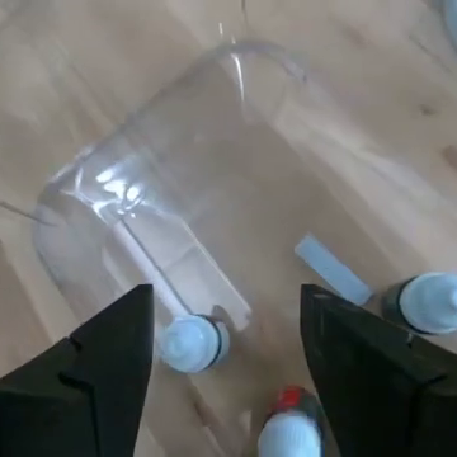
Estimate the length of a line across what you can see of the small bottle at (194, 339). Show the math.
Actual size ≈ 1.7 cm
Endpoints: (194, 315), (194, 372)
Apparent size = 372 - 315 = 57 px
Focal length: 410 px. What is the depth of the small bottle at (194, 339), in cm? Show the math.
Distance from the camera = focal length × actual size / apparent size = 410 × 1.7 / 57 = 12.2 cm
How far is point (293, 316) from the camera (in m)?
0.162
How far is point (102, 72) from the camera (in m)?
0.208
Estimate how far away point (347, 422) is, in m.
0.080
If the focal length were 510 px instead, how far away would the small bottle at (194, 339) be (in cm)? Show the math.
Distance from the camera = focal length × actual size / apparent size = 510 × 1.7 / 57 = 15.2 cm
